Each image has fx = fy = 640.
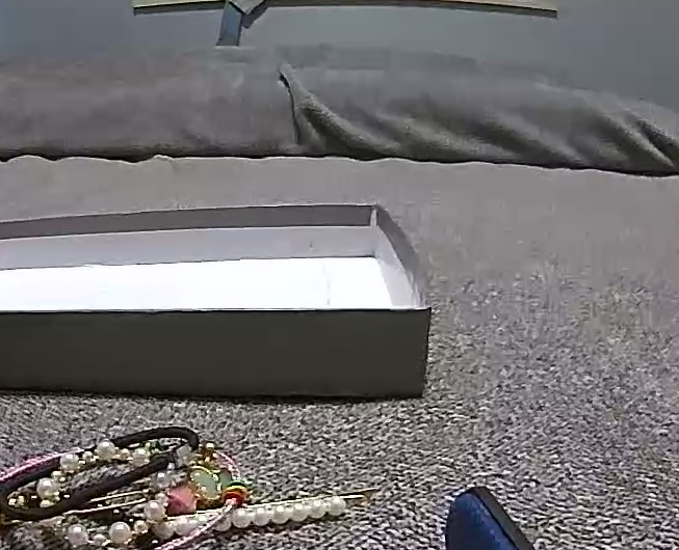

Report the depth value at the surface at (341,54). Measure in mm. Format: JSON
{"value_mm": 1367}
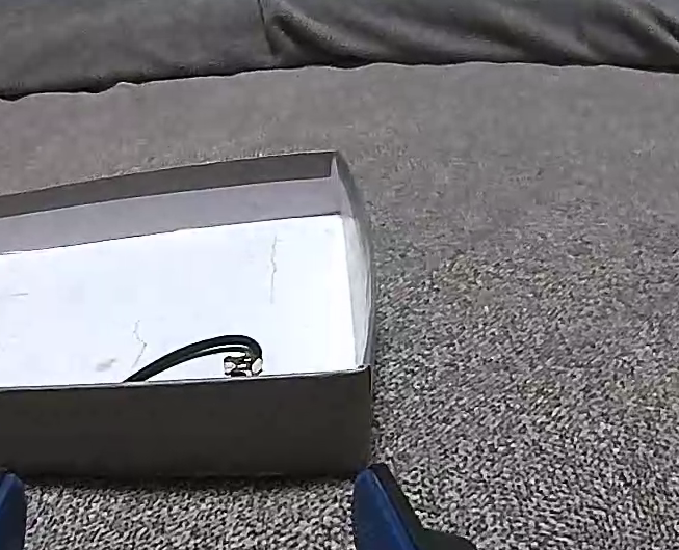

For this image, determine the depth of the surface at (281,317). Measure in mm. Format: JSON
{"value_mm": 255}
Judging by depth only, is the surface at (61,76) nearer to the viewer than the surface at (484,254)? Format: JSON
{"value": false}
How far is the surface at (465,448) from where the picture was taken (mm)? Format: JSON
{"value_mm": 185}
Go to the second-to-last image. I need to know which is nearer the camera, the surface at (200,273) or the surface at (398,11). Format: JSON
{"value": "surface at (200,273)"}
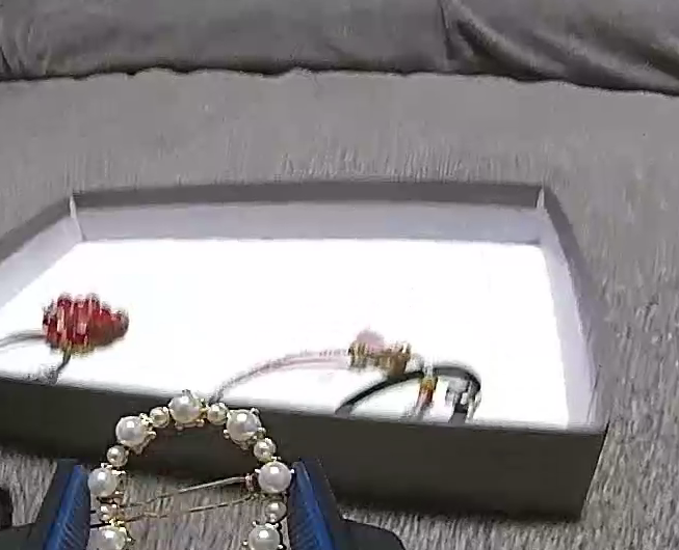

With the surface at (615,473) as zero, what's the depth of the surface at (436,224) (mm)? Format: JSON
{"value_mm": 150}
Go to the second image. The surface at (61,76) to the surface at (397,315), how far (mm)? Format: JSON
{"value_mm": 710}
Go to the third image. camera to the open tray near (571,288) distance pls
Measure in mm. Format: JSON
{"value_mm": 264}
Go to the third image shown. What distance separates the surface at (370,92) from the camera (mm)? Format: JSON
{"value_mm": 676}
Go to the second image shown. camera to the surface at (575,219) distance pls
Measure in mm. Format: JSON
{"value_mm": 323}
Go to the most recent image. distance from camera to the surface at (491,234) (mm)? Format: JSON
{"value_mm": 342}
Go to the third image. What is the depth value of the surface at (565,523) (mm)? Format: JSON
{"value_mm": 178}
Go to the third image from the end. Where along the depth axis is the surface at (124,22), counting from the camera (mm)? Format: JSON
{"value_mm": 2307}
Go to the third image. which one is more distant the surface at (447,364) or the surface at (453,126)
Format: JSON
{"value": "surface at (453,126)"}
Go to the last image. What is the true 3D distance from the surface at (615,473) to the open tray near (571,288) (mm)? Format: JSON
{"value_mm": 89}
